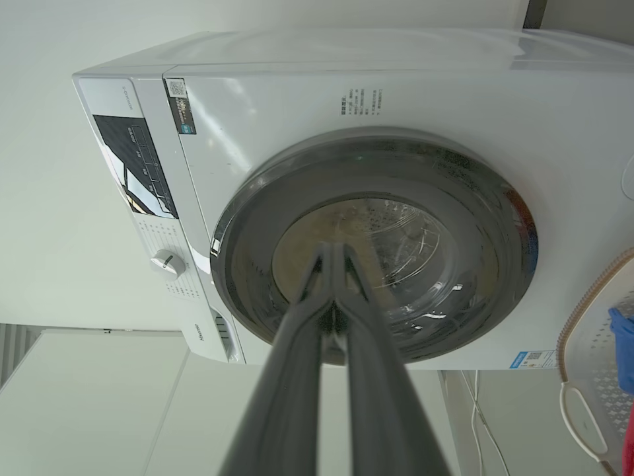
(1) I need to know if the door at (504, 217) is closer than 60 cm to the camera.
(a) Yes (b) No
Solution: (a) Yes
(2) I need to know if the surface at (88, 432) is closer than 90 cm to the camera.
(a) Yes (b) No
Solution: (b) No
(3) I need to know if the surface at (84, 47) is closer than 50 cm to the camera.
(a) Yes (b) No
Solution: (b) No
